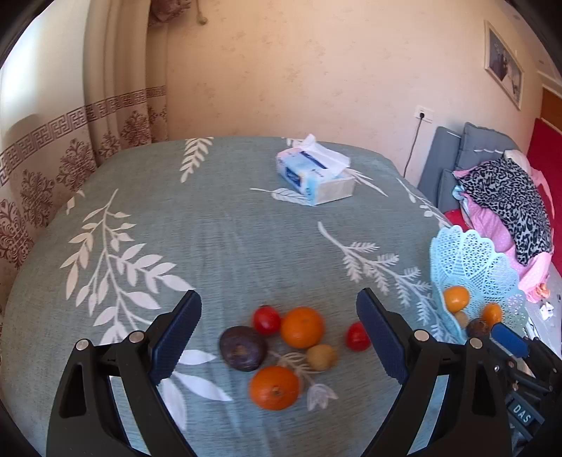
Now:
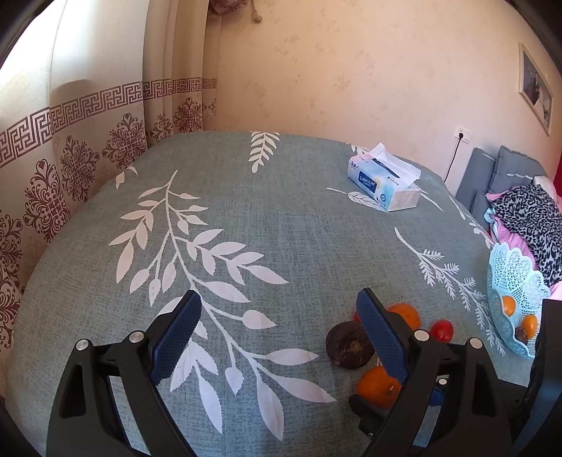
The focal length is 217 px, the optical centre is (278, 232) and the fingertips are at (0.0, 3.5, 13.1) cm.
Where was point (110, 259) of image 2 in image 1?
[61, 280]
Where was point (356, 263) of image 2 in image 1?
[266, 265]
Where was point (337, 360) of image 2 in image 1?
[229, 363]
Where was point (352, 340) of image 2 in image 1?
[237, 344]
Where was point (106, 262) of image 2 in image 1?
[59, 282]
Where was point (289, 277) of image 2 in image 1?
[196, 283]
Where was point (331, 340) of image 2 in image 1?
[222, 343]
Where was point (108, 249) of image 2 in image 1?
[60, 271]
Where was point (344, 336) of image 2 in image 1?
[229, 341]
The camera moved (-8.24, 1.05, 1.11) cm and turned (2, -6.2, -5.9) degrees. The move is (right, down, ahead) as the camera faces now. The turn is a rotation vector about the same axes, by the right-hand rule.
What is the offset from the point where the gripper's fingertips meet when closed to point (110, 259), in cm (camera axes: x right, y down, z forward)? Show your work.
Match in image 1: (61, 280)
Lens distortion: too large to triangulate
Estimated depth ≈ 18.3 cm
Right of the camera ≈ -18.5 cm
Down from the camera ≈ 3.0 cm
From the fingertips = (right, down, depth) - fingertips = (-18.5, 3.0, 18.3) - (0.0, 3.5, 13.1) = (-18.5, -0.5, 5.2) cm
Is that point where the fingertips would close? no
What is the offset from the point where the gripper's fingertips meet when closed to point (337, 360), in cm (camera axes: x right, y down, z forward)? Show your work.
Match in image 1: (229, 363)
Lens distortion: too large to triangulate
Estimated depth ≈ 14.0 cm
Right of the camera ≈ 4.5 cm
Down from the camera ≈ 9.8 cm
From the fingertips = (right, down, depth) - fingertips = (4.5, 9.8, 14.0) - (0.0, 3.5, 13.1) = (4.5, 6.3, 0.9) cm
Is that point where the fingertips would close? no
